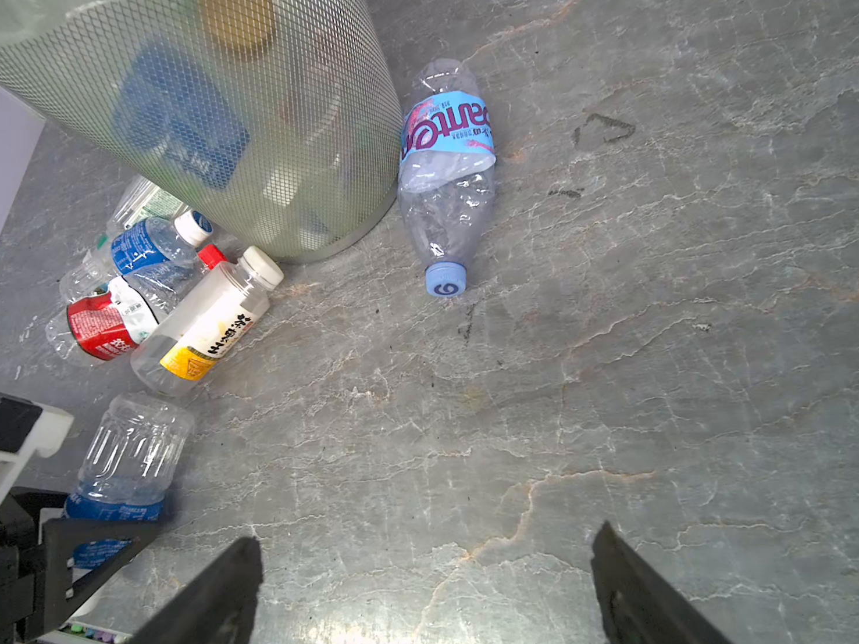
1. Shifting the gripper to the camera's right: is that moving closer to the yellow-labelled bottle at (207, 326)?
No
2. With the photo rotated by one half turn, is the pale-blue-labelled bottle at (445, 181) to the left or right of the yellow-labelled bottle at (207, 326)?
Left
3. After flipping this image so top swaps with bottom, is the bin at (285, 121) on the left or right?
Left
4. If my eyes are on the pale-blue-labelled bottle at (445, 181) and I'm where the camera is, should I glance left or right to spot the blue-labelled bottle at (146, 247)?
Left
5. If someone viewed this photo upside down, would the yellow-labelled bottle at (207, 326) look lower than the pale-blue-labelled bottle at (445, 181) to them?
No
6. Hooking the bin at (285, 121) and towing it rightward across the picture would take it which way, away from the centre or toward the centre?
Toward the centre
